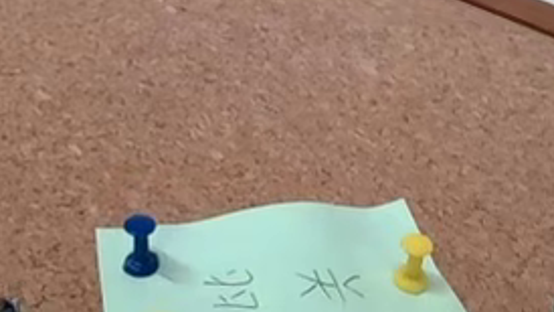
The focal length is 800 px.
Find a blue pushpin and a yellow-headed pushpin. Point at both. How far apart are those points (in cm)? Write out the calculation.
Blue pushpin: pixel (142, 264), depth ≈ 17.2 cm
Yellow-headed pushpin: pixel (415, 244), depth ≈ 16.9 cm
Difference in the image plane ≈ 5.8 cm
Depth difference = 17.2 − 16.9 = 0.3 cm
Total distance = √(difference in the image plane² + depth difference²) = √(5.8² + 0.3²) = 5.8 cm
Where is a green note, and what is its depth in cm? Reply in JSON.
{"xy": [286, 304], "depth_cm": 16.7}
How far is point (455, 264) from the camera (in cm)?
18.1
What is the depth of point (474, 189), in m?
0.201
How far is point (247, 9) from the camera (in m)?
0.259
